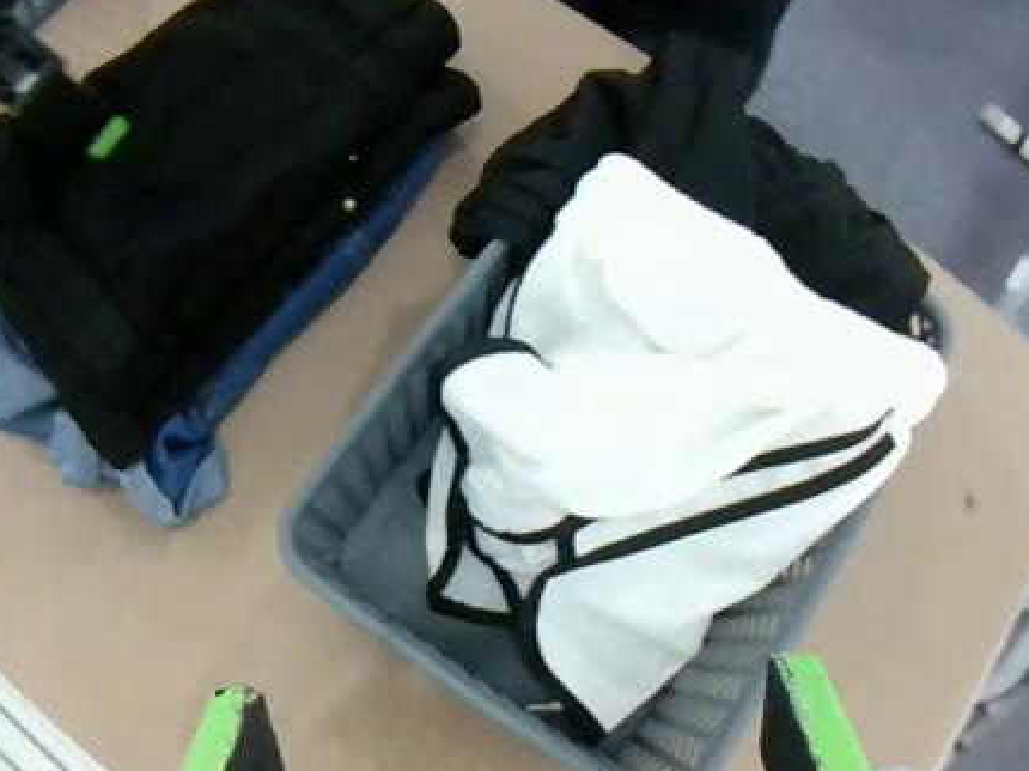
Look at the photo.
1. Distance of the black garment seen at (285,96) relative to the grey basket seen at (668,760), in centimetres? Leave out the unit.
42.8
2. Measured side to side, is the white garment seen at (659,355) larger than 30 cm? Write 1 for yes and 0 for no.
0
3. how far away is the grey basket seen at (668,760) from the camera in this shot
Give it in centimetres. Leave out the unit.
41.1
4. Which one is deeper in the image, the black garment seen at (285,96) or the white garment seen at (659,355)?
black garment
